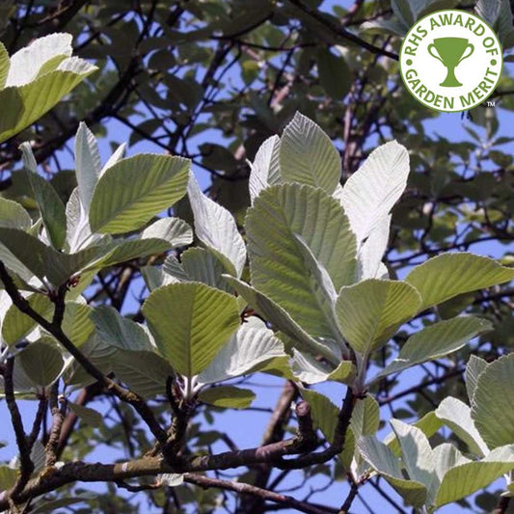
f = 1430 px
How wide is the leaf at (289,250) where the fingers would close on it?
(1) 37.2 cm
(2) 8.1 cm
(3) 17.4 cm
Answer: 2
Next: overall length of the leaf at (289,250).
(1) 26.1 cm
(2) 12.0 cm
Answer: 2
